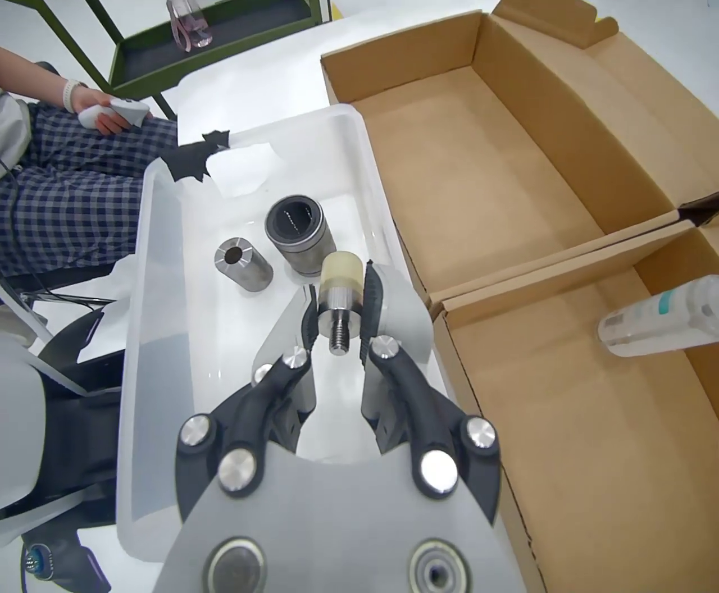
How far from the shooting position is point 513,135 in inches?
11.83

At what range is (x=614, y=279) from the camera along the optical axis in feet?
0.750

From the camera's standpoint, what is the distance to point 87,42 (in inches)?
76.94

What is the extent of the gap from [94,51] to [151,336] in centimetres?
314.6

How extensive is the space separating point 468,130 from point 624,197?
177 millimetres

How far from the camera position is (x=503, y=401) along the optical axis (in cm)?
21.2

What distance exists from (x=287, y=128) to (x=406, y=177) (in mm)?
140

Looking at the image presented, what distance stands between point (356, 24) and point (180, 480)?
2.007 ft

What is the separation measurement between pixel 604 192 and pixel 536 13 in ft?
0.880

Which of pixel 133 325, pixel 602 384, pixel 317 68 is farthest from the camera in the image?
pixel 317 68

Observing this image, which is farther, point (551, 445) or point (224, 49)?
point (224, 49)

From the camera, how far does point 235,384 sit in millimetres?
251

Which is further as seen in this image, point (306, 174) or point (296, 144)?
point (306, 174)

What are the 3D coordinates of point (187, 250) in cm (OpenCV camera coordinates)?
(-19.0, -4.0, 31.2)

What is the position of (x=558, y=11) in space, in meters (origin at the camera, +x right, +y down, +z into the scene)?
(0.275, -0.358, 0.303)

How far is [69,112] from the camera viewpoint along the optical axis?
495 millimetres

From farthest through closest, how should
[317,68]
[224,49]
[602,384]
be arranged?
[224,49] → [317,68] → [602,384]

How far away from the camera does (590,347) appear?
0.704 feet

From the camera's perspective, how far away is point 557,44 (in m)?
0.309

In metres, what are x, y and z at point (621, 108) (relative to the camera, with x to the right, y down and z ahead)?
(0.282, -0.182, 0.244)

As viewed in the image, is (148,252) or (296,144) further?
(296,144)

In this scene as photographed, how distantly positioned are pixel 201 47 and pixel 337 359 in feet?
3.665

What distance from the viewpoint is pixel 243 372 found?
0.254 meters
